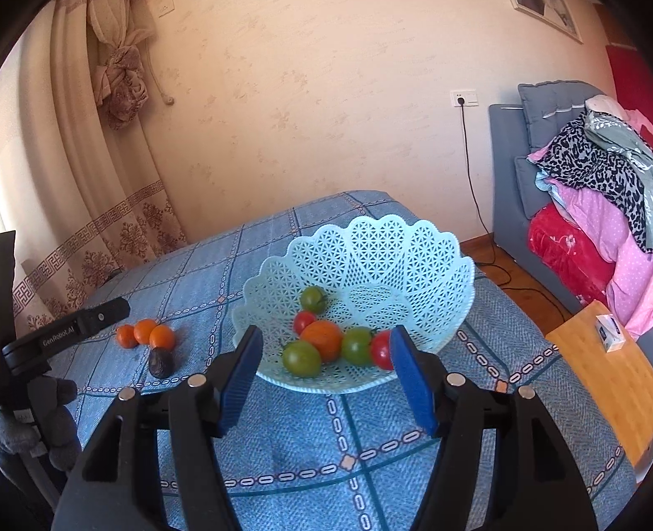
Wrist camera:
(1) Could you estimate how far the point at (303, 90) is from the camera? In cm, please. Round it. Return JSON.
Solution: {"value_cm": 90}
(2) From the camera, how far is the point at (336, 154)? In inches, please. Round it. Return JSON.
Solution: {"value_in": 42}
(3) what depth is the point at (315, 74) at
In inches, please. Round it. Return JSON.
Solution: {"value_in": 34}
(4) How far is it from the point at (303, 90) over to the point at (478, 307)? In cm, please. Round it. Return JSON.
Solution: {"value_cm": 107}
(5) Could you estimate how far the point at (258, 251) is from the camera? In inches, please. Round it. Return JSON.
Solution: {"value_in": 17}
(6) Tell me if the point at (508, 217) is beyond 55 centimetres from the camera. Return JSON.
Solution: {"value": true}
